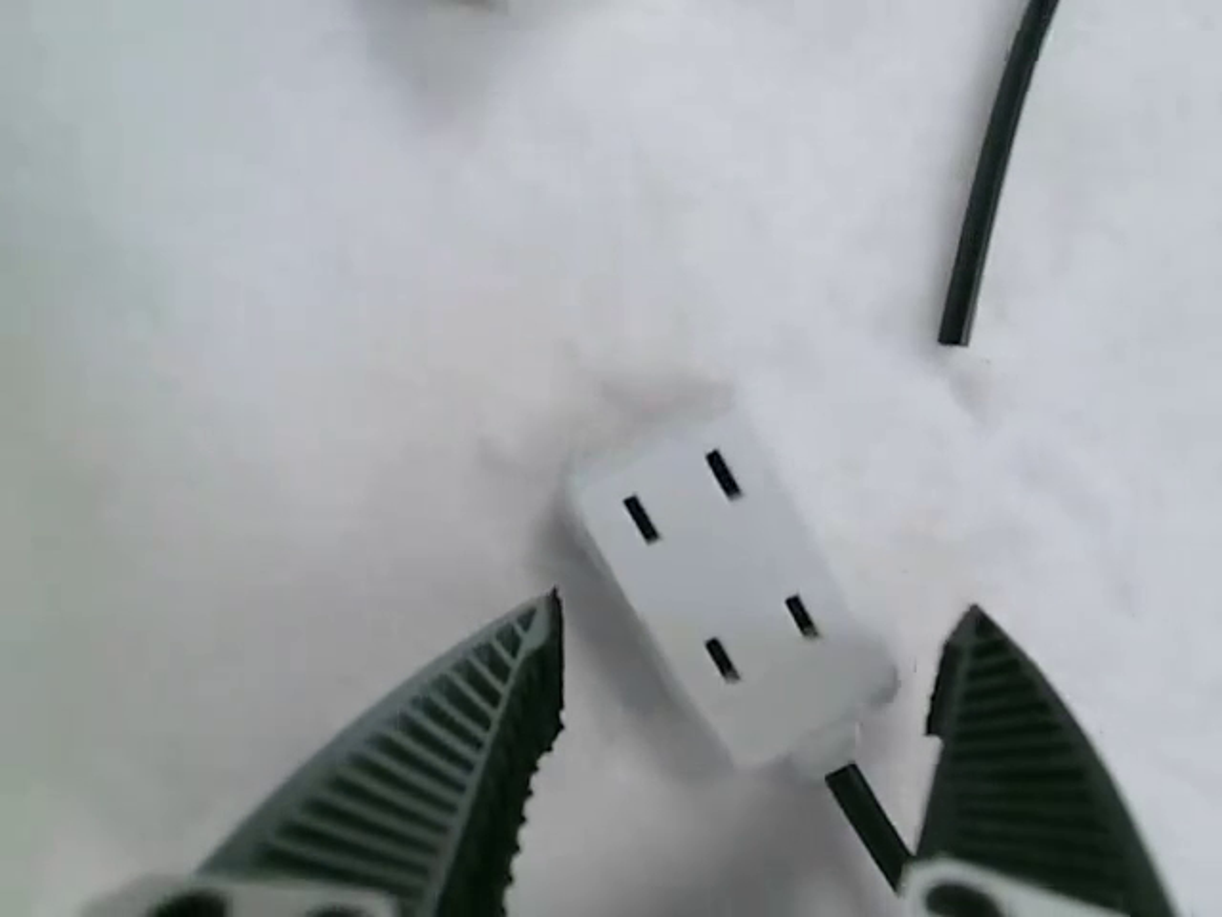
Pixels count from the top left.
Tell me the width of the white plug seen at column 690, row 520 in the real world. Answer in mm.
It measures about 25 mm.
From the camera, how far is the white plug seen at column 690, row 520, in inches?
Depth: 4.5 in.
